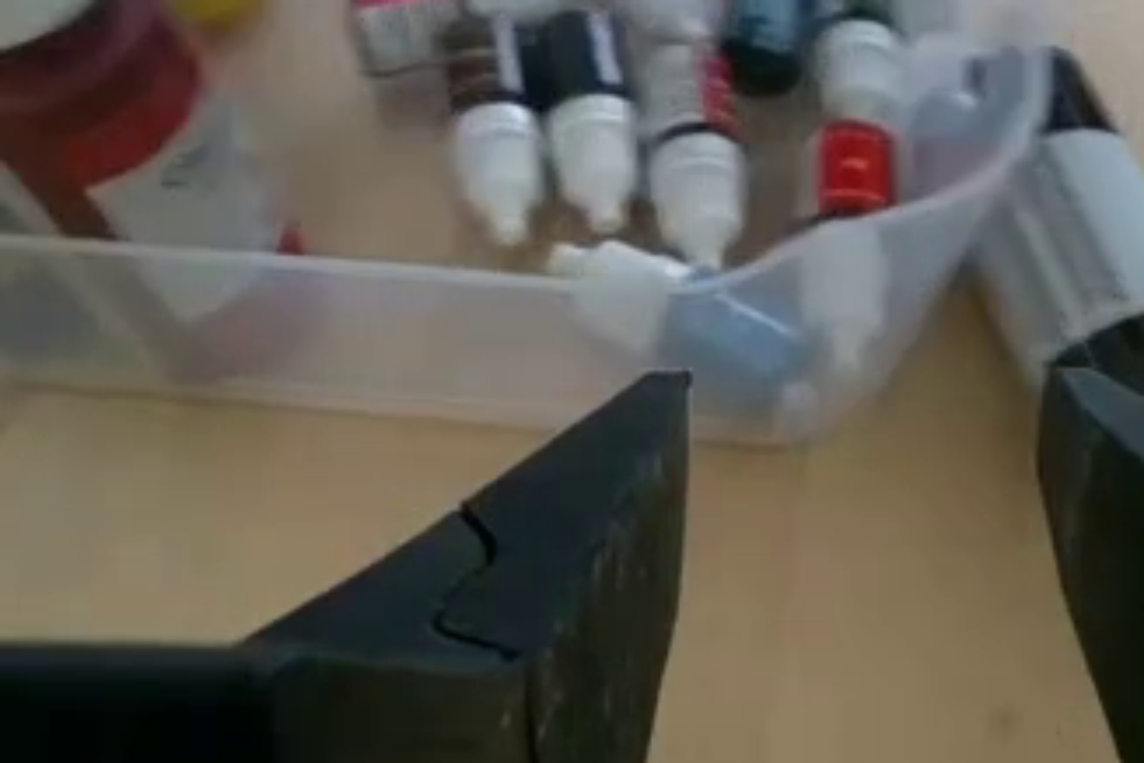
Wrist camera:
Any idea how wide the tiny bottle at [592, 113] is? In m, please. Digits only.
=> 0.017
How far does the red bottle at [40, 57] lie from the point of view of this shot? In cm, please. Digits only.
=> 14.0
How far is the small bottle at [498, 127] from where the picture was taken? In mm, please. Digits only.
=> 215
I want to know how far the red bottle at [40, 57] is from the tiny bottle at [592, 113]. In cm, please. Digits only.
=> 9.8
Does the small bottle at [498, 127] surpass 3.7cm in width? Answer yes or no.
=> no
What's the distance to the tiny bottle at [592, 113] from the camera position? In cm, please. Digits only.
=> 21.8
